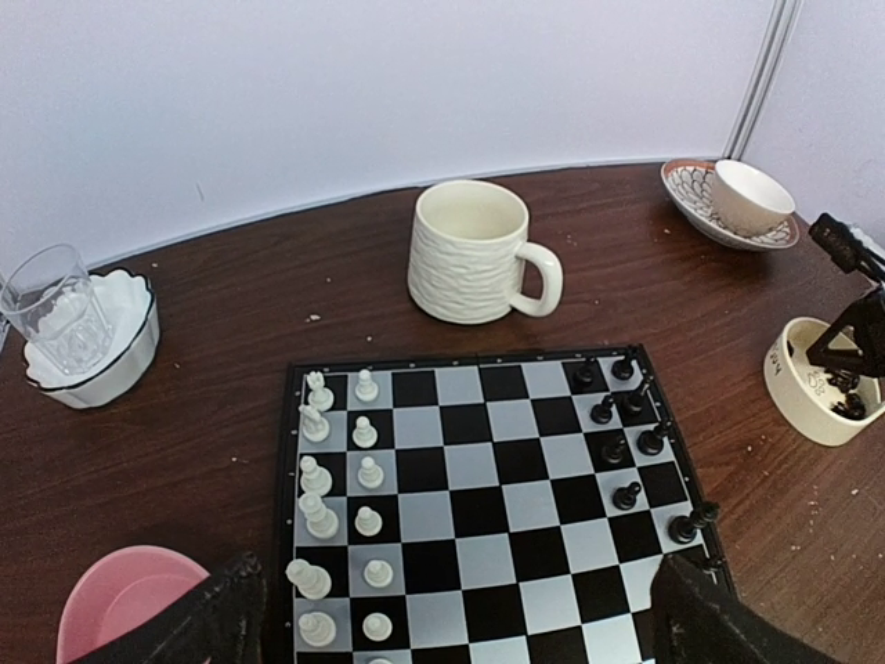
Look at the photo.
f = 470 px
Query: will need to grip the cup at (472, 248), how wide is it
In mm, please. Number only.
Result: 111
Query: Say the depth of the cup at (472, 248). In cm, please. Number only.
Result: 33.2
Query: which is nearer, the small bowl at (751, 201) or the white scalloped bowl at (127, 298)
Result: white scalloped bowl
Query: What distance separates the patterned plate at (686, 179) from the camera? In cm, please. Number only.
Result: 56.7
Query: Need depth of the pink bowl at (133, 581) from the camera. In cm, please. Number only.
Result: 21.8
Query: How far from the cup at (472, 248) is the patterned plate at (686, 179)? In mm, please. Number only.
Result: 422
